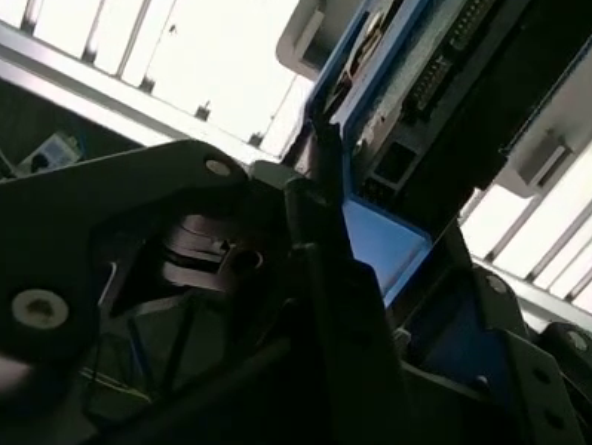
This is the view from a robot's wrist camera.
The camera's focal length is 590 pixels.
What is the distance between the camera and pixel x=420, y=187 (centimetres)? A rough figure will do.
Maybe 12 cm.
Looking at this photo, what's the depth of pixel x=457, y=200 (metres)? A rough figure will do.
Maybe 0.12 m.
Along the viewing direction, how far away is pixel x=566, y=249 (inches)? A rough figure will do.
Depth: 17 in.
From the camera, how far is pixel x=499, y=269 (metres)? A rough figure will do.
I'd estimate 0.45 m.
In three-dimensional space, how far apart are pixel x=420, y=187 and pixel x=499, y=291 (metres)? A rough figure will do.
They're about 0.03 m apart.
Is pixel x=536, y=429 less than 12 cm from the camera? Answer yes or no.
yes
